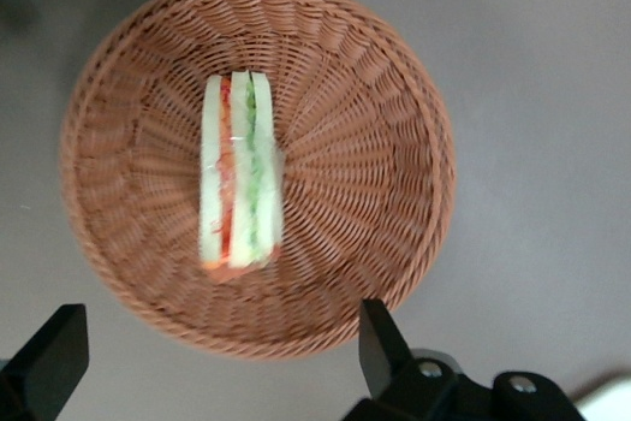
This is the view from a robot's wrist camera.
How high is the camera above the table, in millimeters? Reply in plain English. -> The camera is 384 millimetres above the table.
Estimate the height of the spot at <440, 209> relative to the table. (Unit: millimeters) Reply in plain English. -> Measured up from the table, the spot at <440, 209> is at 55 millimetres.
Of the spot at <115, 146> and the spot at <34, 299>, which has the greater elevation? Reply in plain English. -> The one that's higher is the spot at <115, 146>.
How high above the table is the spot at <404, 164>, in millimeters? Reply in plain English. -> Relative to the table, the height of the spot at <404, 164> is 20 millimetres.
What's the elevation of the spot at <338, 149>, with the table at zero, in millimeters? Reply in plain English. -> The spot at <338, 149> is 16 millimetres above the table.
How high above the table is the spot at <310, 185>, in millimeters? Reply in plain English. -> Relative to the table, the height of the spot at <310, 185> is 18 millimetres.
